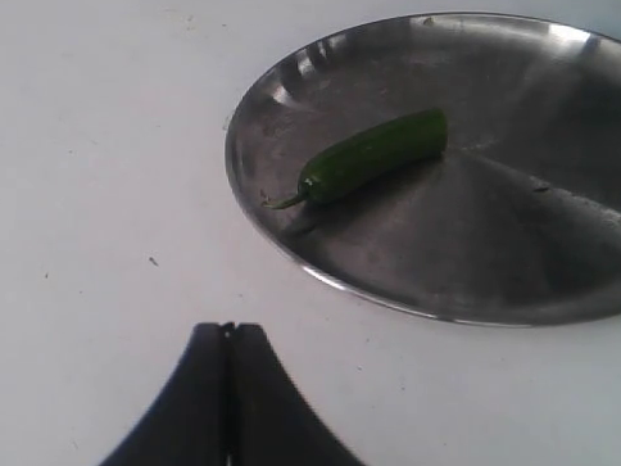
Question: Quick check: fingertips to the plate @ 349,267, along the approach axis, how far?
(A) 0.10 m
(B) 0.17 m
Answer: (B)

Question: left or right for the plate @ 349,267
(A) right
(B) left
Answer: (A)

